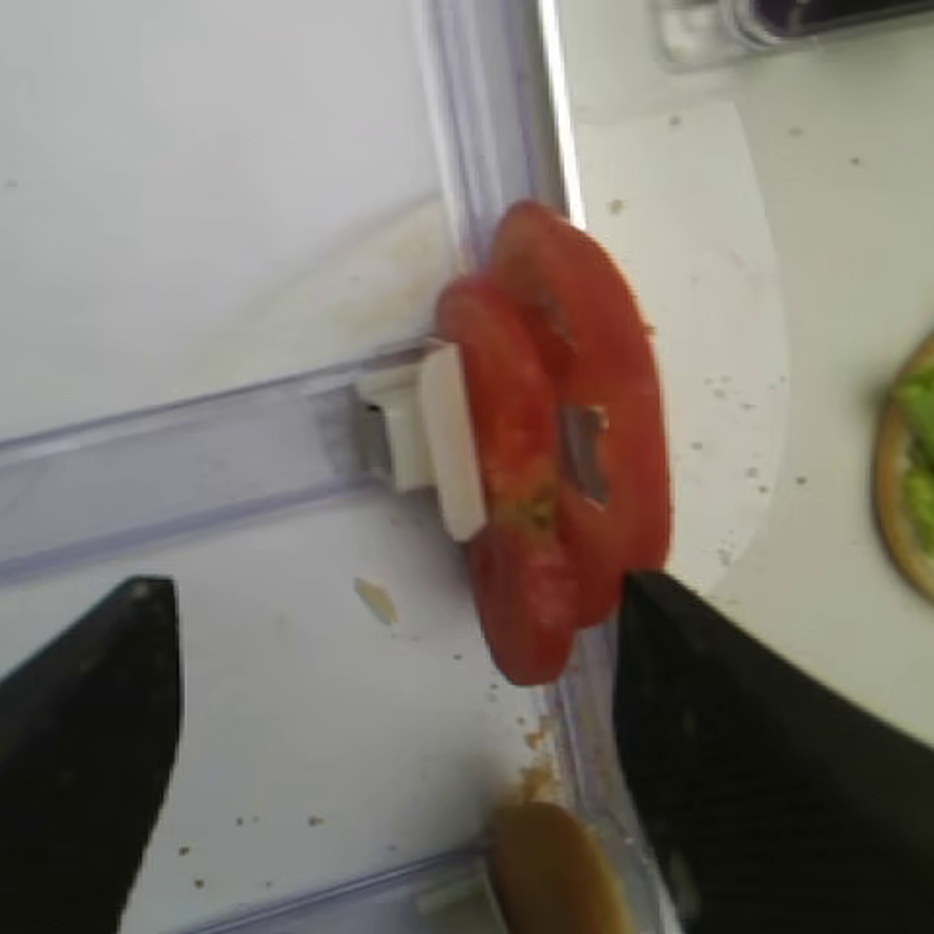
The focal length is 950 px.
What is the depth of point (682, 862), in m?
0.099
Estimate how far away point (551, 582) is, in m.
0.196
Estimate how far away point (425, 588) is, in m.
0.250
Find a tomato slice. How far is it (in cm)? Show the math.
Position in the image: (522, 573)
Edges: (486, 280), (538, 681)
Size in the image = √((538 - 486)² + (681 - 280)²) = 404 px
Real size ≈ 8.7 cm
Depth = focal length · real size / size in the image = 950 · 8.7 / 404 = 20.5 cm
